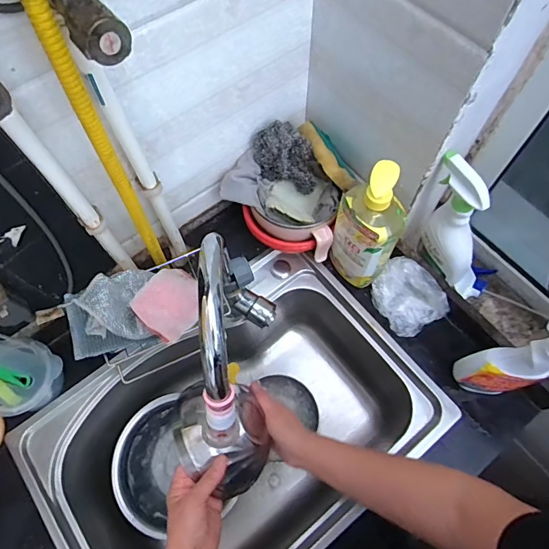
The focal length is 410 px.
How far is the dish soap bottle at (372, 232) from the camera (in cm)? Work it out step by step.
Endpoints: (397, 163), (341, 276)
True size ≈ 19.1 cm
Size in the image = sqrt((397 - 341)^2 + (276 - 163)^2) = 126 px
Depth = focal length * true size / size in the image = 410 * 19.1 / 126 = 62.2 cm
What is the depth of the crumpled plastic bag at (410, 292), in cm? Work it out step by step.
Endpoints: (390, 259), (435, 321)
True size ≈ 12.9 cm
Size in the image = sqrt((435 - 390)^2 + (321 - 259)^2) = 77 px
Depth = focal length * true size / size in the image = 410 * 12.9 / 77 = 68.7 cm
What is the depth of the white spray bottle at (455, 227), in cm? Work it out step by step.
Endpoints: (463, 158), (448, 285)
True size ≈ 19.6 cm
Size in the image = sqrt((463 - 448)^2 + (285 - 158)^2) = 128 px
Depth = focal length * true size / size in the image = 410 * 19.6 / 128 = 62.8 cm
